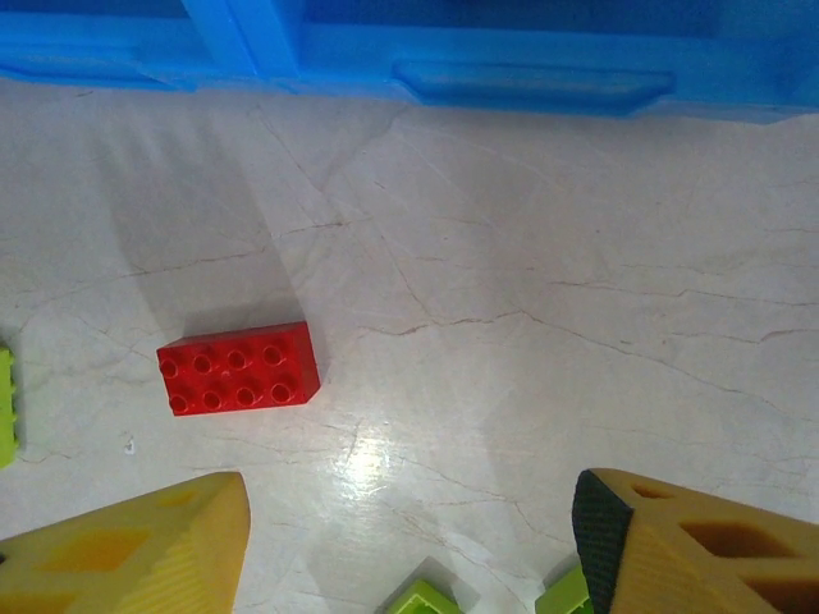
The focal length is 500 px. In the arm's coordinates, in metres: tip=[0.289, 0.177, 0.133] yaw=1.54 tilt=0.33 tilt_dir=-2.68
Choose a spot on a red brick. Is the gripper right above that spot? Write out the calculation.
Red brick: pixel (238, 367)
Spot straight below the gripper: (455, 343)
Gap right in the image ~ -0.087 m
Gap up in the image ~ -0.008 m
Image right, in the arm's axes = (cos(yaw), sin(yaw)) = (cos(1.54), sin(1.54)) = (0.031, 1.000)
Image up, in the arm's axes = (-sin(yaw), cos(yaw)) = (-1.000, 0.031)
Move = gap right * image right + gap up * image up = -0.087 * (0.031, 1.000) + (-0.008) * (-1.000, 0.031) = (0.005, -0.087) m
Target = tip + move = (0.289, 0.177) + (0.005, -0.087) = (0.294, 0.090) m
Length of the move = sqrt(0.005**2 + (-0.087)**2) = 0.087 m
Lined up (within 0.02 m)? 0.087 >= 0.02, so no
